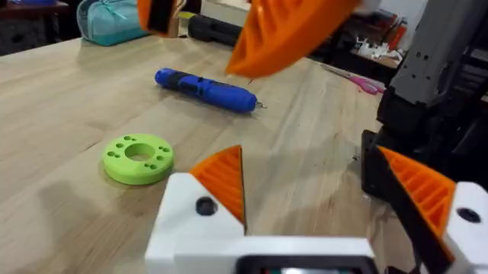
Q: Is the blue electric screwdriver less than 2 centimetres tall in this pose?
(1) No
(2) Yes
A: (1)
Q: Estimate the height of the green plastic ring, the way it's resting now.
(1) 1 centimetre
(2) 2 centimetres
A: (2)
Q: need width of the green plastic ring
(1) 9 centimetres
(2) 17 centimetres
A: (1)
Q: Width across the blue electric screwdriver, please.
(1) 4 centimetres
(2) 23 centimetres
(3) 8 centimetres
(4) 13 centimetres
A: (1)
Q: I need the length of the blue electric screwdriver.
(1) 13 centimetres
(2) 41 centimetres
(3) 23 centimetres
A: (3)
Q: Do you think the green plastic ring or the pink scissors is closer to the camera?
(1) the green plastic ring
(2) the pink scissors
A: (1)
